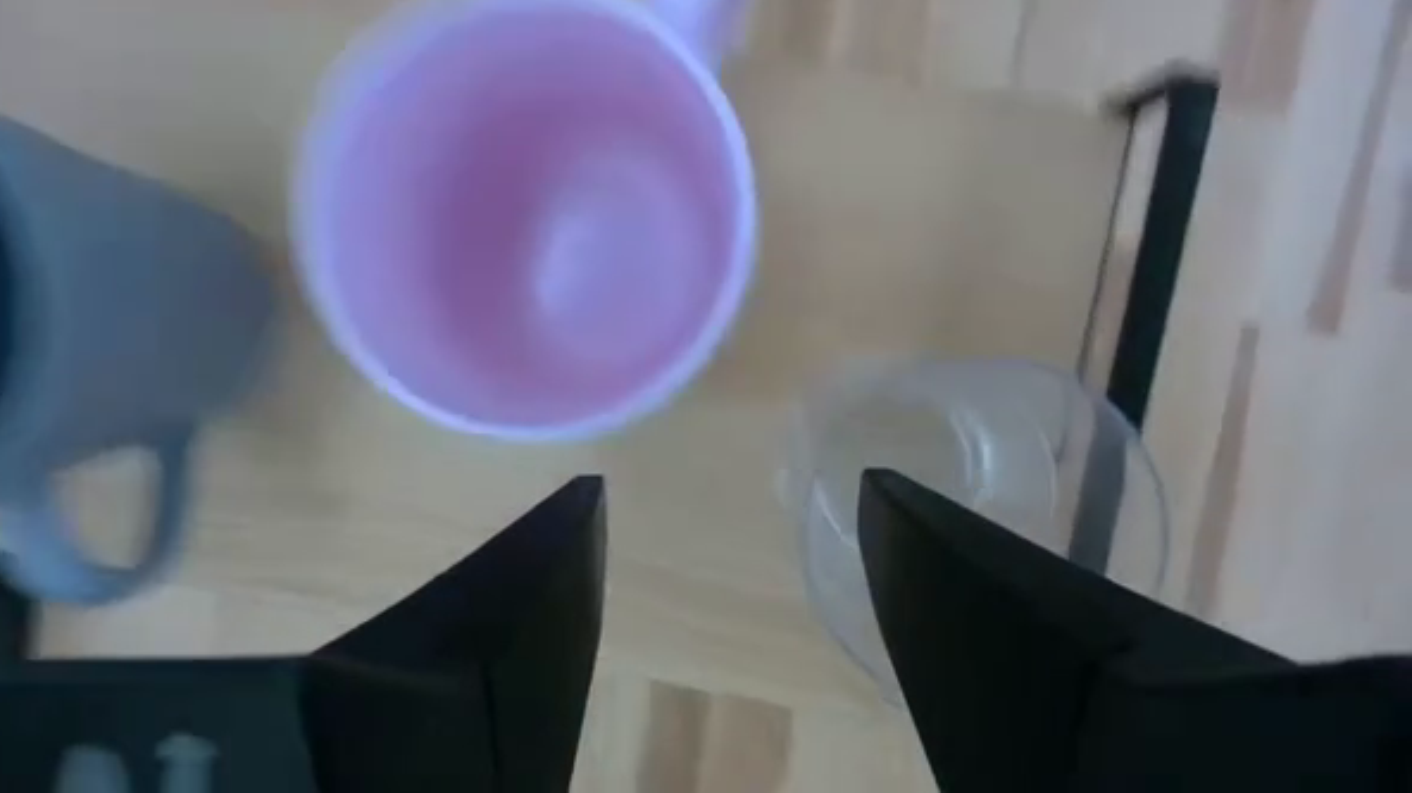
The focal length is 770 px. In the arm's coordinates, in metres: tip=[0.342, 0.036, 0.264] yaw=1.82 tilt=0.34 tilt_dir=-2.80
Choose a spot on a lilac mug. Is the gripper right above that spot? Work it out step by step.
Lilac mug: at (525, 208)
Going straight down, the gripper lands at: (706, 430)
Gap right in the picture ≈ -0.052 m
Gap up in the picture ≈ 0.066 m
Picture right, in the arm's axes = (cos(yaw), sin(yaw)) = (cos(1.82), sin(1.82)) = (-0.247, 0.969)
Picture up, in the arm's axes = (-sin(yaw), cos(yaw)) = (-0.969, -0.247)
Move = gap right * picture right + gap up * picture up = -0.052 * (-0.247, 0.969) + 0.066 * (-0.969, -0.247) = (-0.051, -0.067) m
New position = tip + move = (0.342, 0.036) + (-0.051, -0.067) = (0.291, -0.031) m
Distance to move = sqrt((-0.051)^2 + (-0.067)^2) = 0.084 m
Lined up (within 0.02 m)? 0.084 >= 0.02, so no
